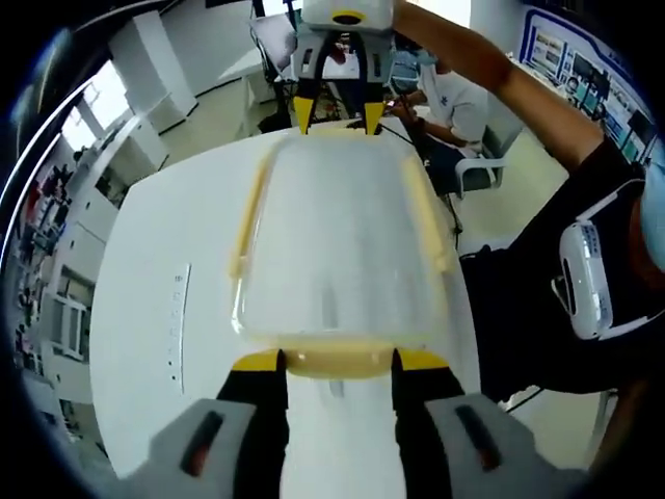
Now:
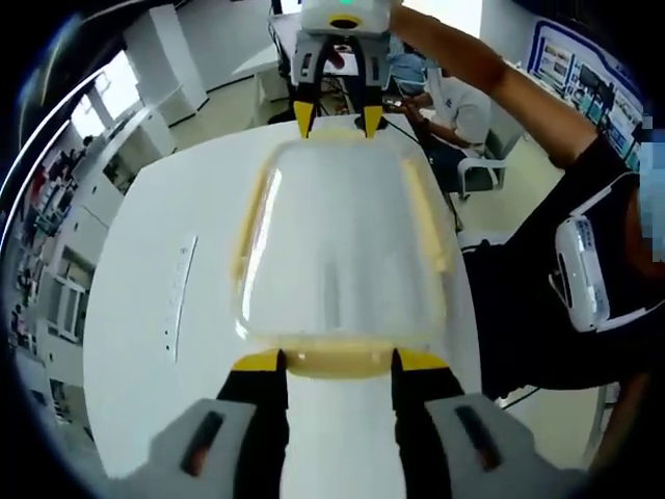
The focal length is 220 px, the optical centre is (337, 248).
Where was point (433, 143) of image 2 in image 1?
[429, 143]
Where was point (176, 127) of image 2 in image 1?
[166, 134]
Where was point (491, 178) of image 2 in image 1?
[490, 176]
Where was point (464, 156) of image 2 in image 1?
[462, 156]
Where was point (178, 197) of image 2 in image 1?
[168, 218]
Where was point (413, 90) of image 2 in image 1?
[406, 88]
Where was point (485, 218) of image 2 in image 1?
[484, 218]
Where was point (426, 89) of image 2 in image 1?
[419, 87]
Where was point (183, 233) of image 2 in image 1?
[176, 258]
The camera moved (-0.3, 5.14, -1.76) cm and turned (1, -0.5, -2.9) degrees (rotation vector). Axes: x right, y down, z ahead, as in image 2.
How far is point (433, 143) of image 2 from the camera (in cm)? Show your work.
Same point in image 1: (429, 143)
Lens distortion: too large to triangulate
Depth ≈ 86.0 cm
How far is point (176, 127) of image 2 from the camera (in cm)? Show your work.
Same point in image 1: (166, 134)
Lens distortion: too large to triangulate
Depth ≈ 260.8 cm
